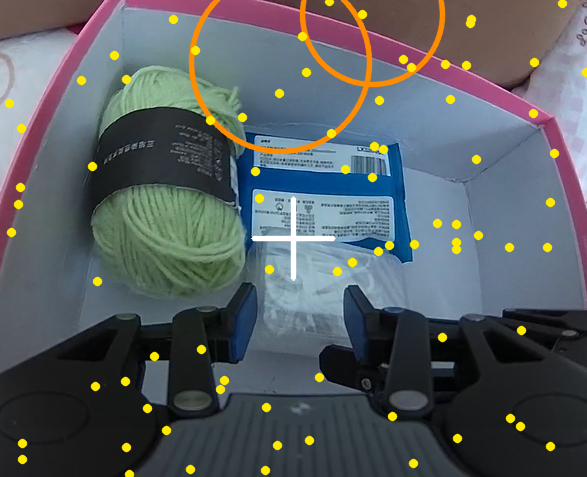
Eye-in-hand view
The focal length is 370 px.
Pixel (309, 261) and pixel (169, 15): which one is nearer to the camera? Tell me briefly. That's pixel (169, 15).
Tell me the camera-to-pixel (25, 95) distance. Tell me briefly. Roughly 20 cm from the viewpoint.
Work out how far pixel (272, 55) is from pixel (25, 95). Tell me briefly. Around 18 cm.
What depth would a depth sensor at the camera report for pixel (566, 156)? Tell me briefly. 19 cm, roughly.
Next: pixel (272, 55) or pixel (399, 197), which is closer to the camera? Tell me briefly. It looks like pixel (272, 55) is nearer.
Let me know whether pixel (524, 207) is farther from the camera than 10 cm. Yep.
